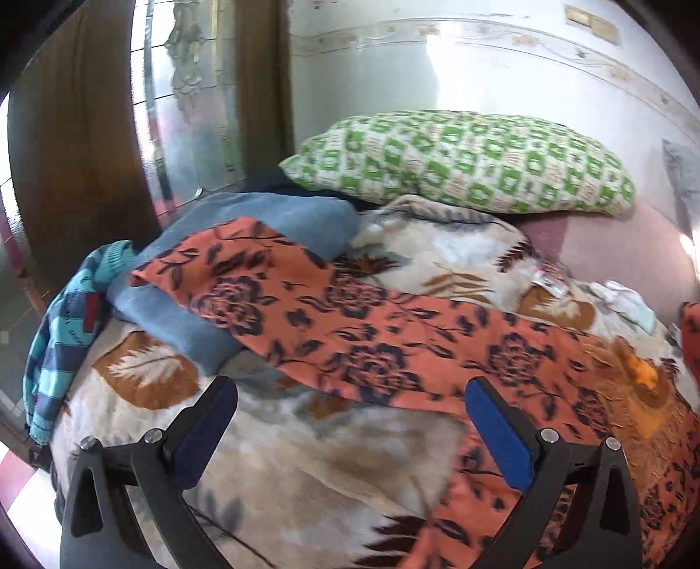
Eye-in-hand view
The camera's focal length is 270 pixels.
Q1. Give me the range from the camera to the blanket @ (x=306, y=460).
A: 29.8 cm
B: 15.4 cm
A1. B: 15.4 cm

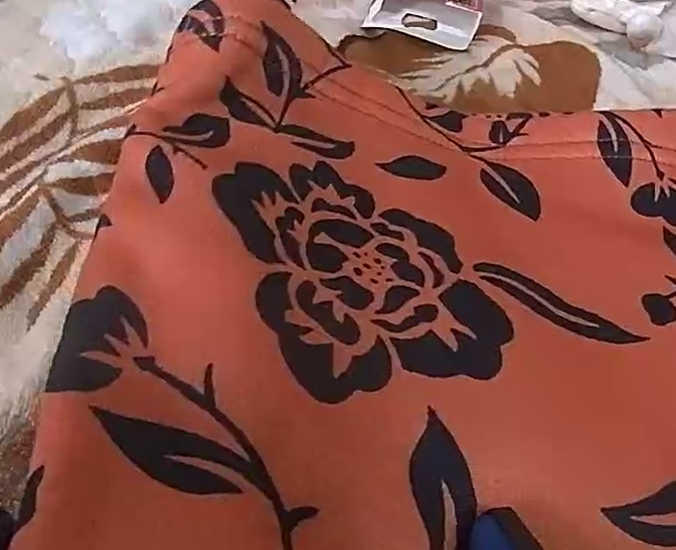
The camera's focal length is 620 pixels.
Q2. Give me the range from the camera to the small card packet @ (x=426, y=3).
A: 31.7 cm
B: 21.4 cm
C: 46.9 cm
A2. A: 31.7 cm

